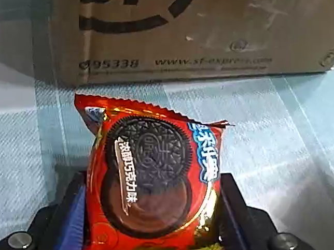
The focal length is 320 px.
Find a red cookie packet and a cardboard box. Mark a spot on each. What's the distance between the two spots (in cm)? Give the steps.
Red cookie packet: pixel (154, 186), depth ~ 10.6 cm
Cardboard box: pixel (203, 0), depth ~ 14.0 cm
Gap in the image plane ~ 7.8 cm
Depth gap = 14.0 - 10.6 = 3.4 cm
Total distance = sqrt(gap in the image plane**2 + depth gap**2) = sqrt(7.8**2 + 3.4**2) = 8.5 cm
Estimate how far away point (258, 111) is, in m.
0.192
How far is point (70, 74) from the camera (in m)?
0.166
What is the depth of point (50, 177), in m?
0.148
